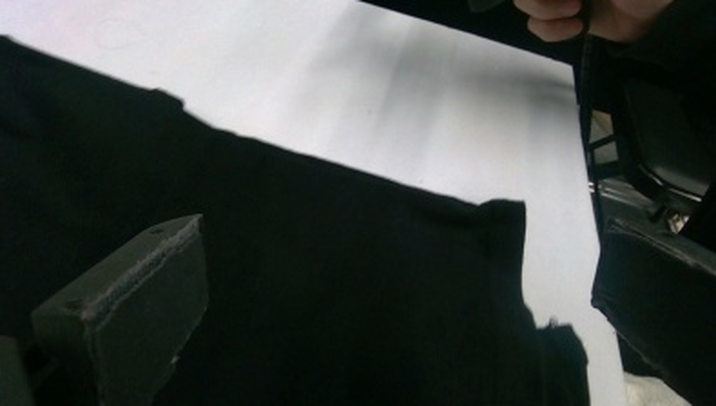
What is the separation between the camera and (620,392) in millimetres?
193

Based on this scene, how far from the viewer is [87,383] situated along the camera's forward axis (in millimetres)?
55

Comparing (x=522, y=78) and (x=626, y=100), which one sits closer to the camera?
(x=522, y=78)

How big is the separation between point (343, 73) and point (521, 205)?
16.5 centimetres

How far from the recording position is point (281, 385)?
162mm

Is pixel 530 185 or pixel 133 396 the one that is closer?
pixel 133 396

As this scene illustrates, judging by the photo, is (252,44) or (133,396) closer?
(133,396)

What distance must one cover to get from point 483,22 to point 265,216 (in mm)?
314

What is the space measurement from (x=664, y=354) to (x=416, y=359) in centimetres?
11.9

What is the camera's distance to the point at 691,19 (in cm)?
26.4

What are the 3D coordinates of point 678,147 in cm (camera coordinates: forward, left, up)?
(76.8, -64.3, 11.1)

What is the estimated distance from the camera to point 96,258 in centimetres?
18.3

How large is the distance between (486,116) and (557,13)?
8.4 centimetres

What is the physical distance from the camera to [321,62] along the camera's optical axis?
31.1cm

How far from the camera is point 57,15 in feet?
0.940

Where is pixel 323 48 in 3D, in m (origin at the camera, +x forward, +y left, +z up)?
(0.322, 0.028, 0.127)

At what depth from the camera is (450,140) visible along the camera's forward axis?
11.14 inches
